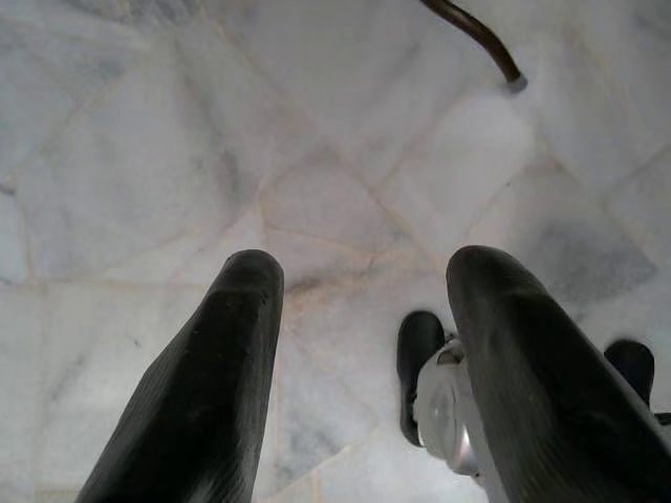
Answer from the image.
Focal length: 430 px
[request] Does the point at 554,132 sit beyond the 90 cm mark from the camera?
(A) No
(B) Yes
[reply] (A) No
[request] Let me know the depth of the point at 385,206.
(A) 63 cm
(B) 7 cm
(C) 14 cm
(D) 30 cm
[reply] (A) 63 cm
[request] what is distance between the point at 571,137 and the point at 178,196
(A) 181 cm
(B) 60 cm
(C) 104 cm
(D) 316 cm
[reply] (B) 60 cm
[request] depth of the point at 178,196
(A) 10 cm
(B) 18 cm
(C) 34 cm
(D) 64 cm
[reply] (D) 64 cm
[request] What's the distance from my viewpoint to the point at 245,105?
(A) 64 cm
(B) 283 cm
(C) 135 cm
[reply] (A) 64 cm
